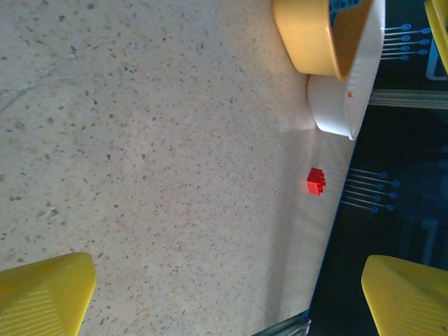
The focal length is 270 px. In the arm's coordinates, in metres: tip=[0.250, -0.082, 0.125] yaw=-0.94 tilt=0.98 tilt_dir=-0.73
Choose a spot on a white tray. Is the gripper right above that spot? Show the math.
White tray: at (336, 112)
Spot straight below the gripper: (63, 192)
Gap right in the image ≈ 0.374 m
Gap up in the image ≈ 0.019 m
Image right, in the arm's axes = (cos(yaw), sin(yaw)) = (cos(-0.94), sin(-0.94)) = (0.590, -0.808)
Image up, in the arm's axes = (-sin(yaw), cos(yaw)) = (0.808, 0.590)
Move = gap right · image right + gap up · image up = 0.374 · (0.590, -0.808) + 0.019 · (0.808, 0.590) = (0.236, -0.291) m
Target = tip + move = (0.250, -0.082) + (0.236, -0.291) = (0.486, -0.373) m
Distance to move = √(0.236² + (-0.291)²) = 0.375 m
Lined up (within 0.02 m)? 0.375 ≥ 0.02, so no
